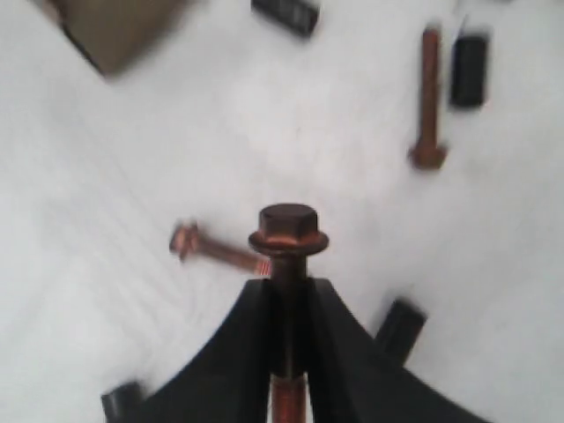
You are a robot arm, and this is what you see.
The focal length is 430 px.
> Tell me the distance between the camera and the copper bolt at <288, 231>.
100 millimetres
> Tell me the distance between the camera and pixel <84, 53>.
214 millimetres
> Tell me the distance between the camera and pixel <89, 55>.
218 millimetres
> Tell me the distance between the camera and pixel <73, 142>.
226 millimetres
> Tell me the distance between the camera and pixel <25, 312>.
222 millimetres
